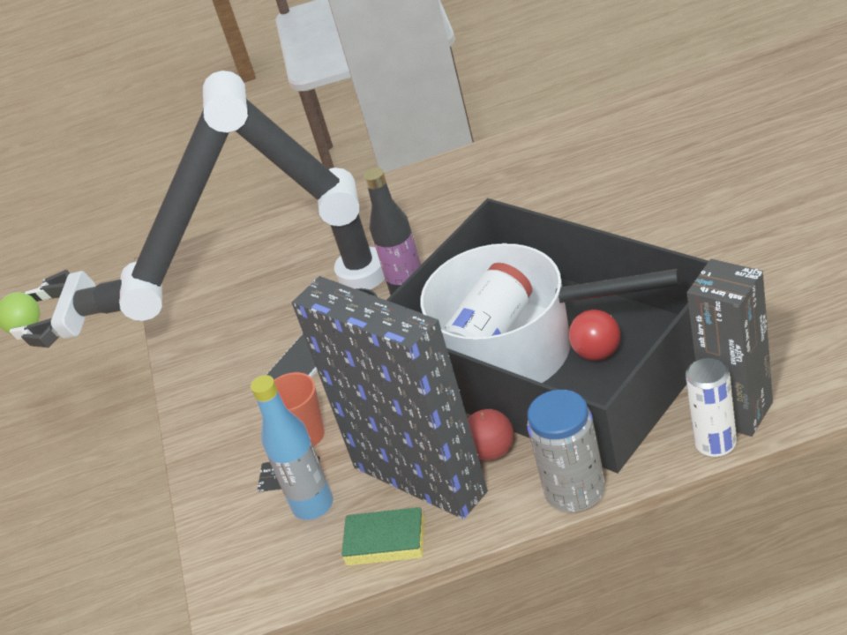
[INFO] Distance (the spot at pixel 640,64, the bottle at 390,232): 7 ft
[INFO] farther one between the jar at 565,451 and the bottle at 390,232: The bottle
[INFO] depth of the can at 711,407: 6 ft
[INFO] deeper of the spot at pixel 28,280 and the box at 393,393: The spot at pixel 28,280
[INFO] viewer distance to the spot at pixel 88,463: 11 ft
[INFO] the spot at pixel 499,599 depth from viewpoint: 9 ft
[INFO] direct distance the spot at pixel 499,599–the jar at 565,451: 4 ft
